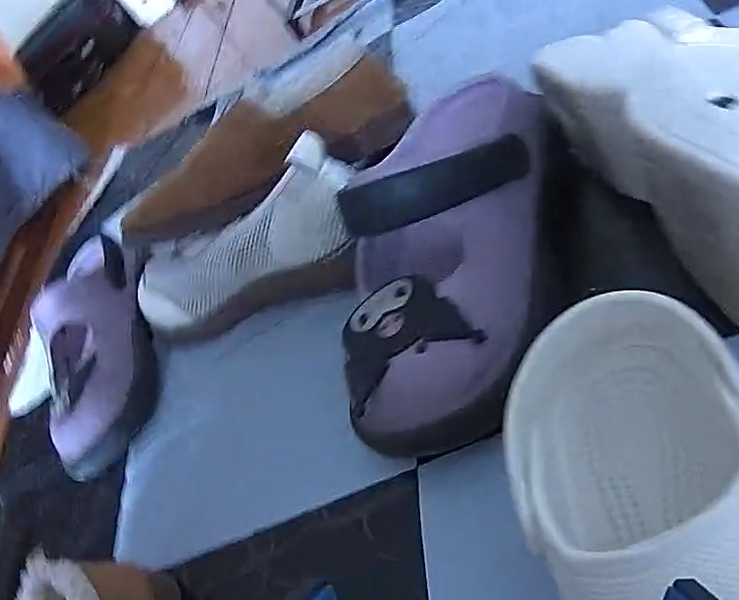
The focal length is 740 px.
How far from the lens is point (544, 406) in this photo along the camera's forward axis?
0.261 meters

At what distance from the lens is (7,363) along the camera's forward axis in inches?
35.50

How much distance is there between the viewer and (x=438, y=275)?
0.381m

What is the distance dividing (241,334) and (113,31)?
1349 millimetres

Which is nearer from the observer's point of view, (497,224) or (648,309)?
(648,309)

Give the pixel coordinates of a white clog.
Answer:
[657,516]

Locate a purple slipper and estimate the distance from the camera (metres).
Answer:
(445, 305), 0.370 metres

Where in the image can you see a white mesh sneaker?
(254, 254)

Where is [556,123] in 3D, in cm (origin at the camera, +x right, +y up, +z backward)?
(10.8, 10.8, -43.0)

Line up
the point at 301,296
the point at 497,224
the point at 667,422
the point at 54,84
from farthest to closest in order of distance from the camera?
the point at 54,84
the point at 301,296
the point at 497,224
the point at 667,422

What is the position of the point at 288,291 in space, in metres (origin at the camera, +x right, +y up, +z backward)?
(-0.058, 0.006, -0.529)

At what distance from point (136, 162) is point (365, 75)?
57.9 cm

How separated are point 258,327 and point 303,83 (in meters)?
0.189

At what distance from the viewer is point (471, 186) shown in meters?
0.399

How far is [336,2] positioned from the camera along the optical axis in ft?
3.069

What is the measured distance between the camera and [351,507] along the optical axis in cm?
40.8

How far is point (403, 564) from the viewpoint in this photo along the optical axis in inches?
14.30

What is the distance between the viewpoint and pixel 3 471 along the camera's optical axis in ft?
2.416

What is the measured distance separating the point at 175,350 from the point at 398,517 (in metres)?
0.321

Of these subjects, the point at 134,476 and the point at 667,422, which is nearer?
the point at 667,422
